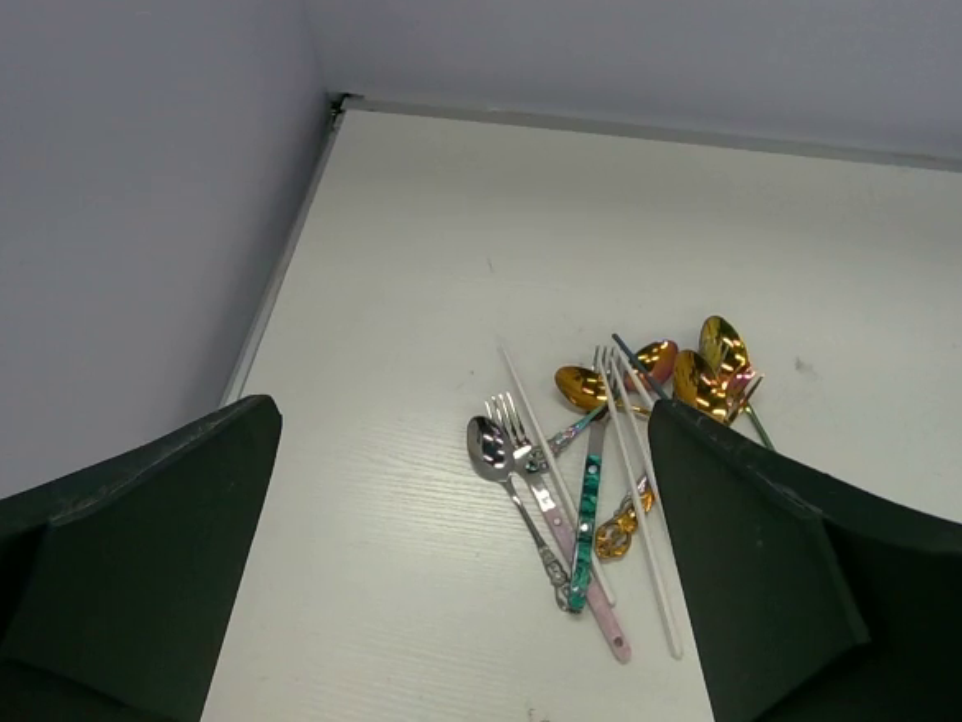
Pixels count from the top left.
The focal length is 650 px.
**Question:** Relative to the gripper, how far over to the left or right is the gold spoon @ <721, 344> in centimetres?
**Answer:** 19.8 right

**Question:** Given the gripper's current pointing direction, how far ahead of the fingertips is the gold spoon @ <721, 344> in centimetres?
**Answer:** 25.2

